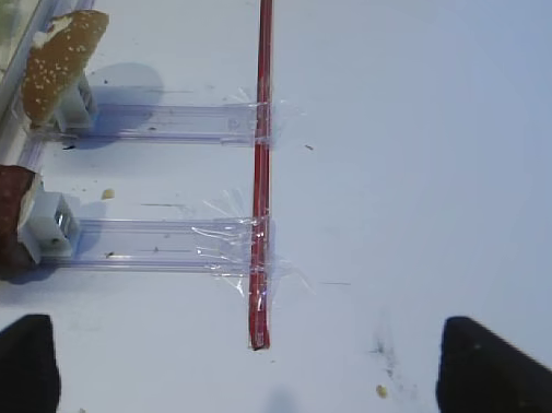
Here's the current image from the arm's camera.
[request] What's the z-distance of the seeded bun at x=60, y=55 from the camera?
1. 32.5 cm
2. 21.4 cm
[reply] 1
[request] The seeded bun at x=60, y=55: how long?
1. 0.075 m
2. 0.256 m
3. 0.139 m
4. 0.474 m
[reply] 1
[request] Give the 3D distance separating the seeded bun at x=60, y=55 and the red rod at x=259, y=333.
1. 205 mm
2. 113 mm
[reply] 1
